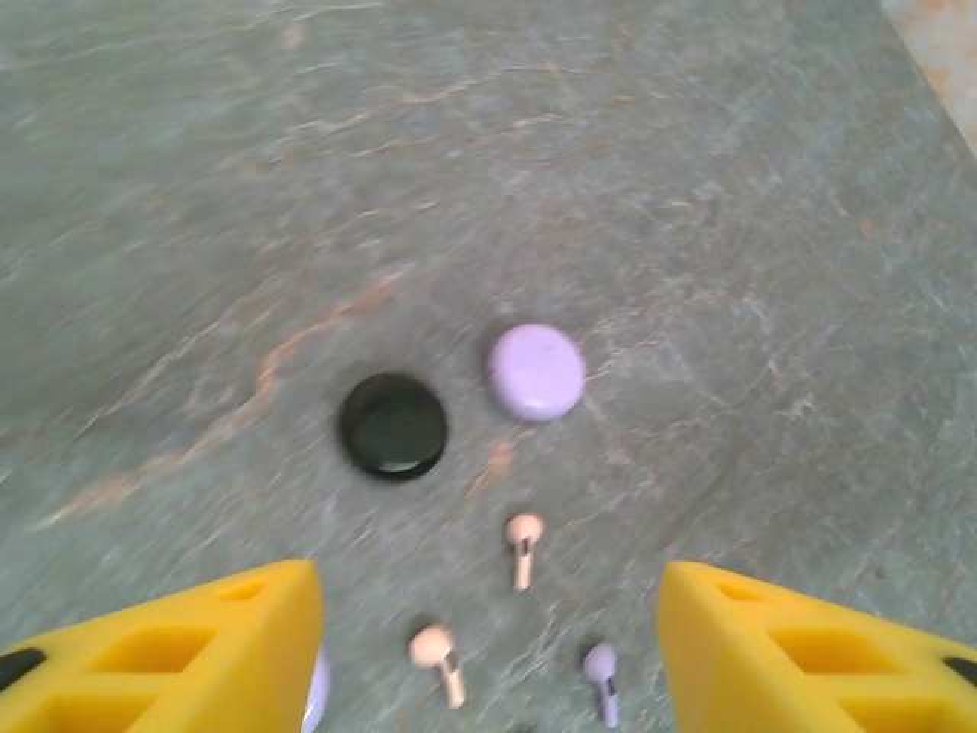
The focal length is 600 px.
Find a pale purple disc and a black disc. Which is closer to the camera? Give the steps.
Pale purple disc: at (538, 370), depth ≈ 29.0 cm
Black disc: at (391, 419), depth ≈ 25.8 cm
Compare the depths: 25.8 < 29.0
Closer to the camera: black disc
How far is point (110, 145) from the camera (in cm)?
27.7
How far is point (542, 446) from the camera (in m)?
0.299
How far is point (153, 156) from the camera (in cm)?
28.3
